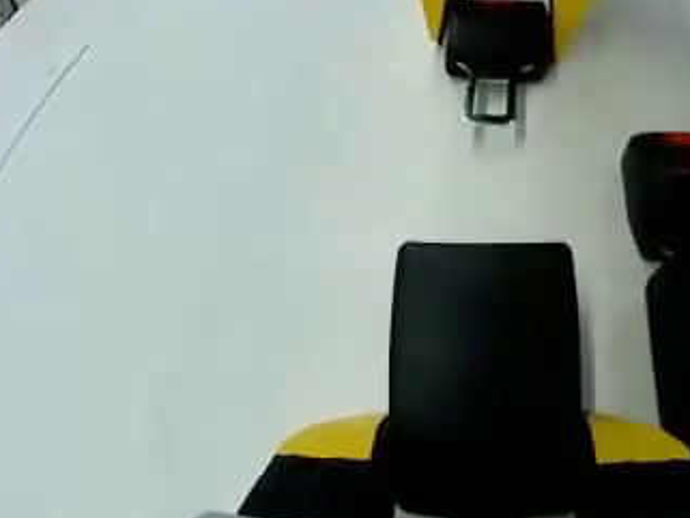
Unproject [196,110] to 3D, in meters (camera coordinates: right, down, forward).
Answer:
(-0.089, -0.080, 0.244)

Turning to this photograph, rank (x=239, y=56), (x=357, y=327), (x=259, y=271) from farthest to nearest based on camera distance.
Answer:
1. (x=239, y=56)
2. (x=259, y=271)
3. (x=357, y=327)

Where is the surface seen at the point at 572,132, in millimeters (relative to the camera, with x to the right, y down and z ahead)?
(98, -55, 174)

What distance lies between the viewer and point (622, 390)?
0.401ft

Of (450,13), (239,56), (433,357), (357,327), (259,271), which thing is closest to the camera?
(433,357)

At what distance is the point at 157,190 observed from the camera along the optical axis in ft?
0.719

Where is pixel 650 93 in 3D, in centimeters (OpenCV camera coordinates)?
(14.5, -8.0, 17.4)

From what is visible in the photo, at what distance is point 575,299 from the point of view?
106 millimetres

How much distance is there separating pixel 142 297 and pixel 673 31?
1.042ft

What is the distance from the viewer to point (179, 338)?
0.175 m

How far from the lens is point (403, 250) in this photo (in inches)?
4.94

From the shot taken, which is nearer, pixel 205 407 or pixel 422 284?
pixel 422 284

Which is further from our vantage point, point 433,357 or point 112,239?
point 112,239

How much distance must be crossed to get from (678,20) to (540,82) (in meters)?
0.122

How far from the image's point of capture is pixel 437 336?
0.369 ft

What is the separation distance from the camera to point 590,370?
0.422 feet

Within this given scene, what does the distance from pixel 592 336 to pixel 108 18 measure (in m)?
0.487

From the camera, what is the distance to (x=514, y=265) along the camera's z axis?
0.114m

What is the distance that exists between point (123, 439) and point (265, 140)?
0.150m

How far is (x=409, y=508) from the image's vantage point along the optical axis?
0.103 meters

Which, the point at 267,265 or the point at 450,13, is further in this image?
the point at 450,13

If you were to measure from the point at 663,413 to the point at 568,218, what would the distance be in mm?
84

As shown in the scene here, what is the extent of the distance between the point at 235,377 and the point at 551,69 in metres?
0.200
